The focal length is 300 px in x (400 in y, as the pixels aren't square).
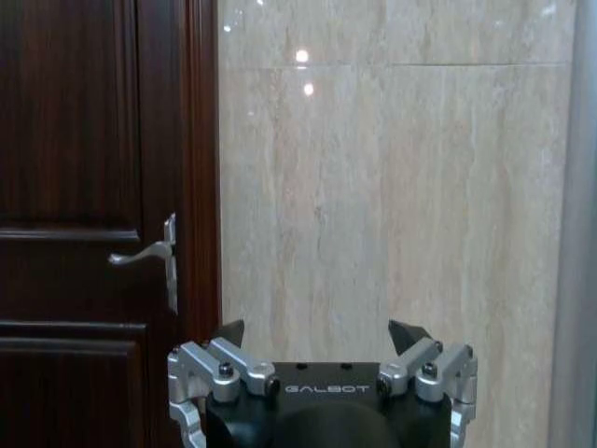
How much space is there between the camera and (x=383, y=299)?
0.452 m

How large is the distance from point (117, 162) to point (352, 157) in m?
0.438

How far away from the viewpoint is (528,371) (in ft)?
1.462

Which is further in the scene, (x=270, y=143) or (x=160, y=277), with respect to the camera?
(x=160, y=277)

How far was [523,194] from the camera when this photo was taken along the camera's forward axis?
0.429 meters

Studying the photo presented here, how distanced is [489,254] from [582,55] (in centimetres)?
22.7

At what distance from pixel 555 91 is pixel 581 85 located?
1.04 inches

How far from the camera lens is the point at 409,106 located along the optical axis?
430mm

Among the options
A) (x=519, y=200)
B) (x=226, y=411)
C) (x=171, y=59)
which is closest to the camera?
(x=226, y=411)

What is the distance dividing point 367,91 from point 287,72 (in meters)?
0.117

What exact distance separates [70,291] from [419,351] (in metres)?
0.680

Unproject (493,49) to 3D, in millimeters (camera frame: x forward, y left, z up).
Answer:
(417, -267, 187)

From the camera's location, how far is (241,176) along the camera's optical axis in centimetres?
45.3

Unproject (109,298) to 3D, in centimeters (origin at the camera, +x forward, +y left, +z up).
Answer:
(58.6, 37.4, -10.1)

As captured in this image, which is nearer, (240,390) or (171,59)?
(240,390)

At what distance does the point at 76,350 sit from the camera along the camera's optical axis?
1.968 feet

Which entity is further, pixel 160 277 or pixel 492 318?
pixel 160 277

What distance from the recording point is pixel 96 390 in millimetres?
603

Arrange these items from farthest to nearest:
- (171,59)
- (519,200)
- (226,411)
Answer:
(171,59) > (519,200) > (226,411)

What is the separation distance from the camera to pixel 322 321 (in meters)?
0.461

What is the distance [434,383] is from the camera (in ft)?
0.411

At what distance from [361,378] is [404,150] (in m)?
0.353

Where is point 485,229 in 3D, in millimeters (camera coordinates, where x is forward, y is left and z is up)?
(436, -266, 0)
